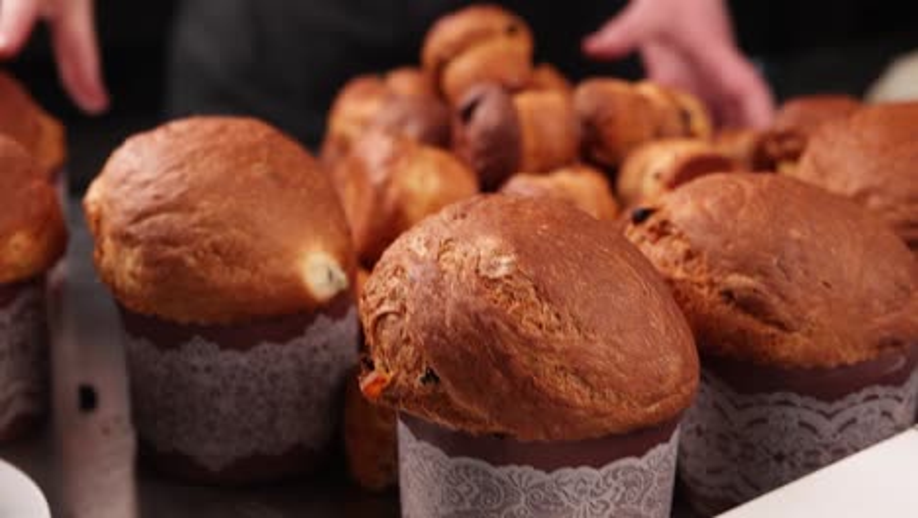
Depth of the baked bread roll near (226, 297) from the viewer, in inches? ~28.7 in.
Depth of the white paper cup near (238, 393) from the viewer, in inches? ~29.5 in.
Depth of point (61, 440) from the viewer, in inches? ~31.2 in.
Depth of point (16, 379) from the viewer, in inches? ~30.8 in.
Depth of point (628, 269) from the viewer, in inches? ~25.8 in.
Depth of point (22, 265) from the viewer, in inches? ~30.1 in.
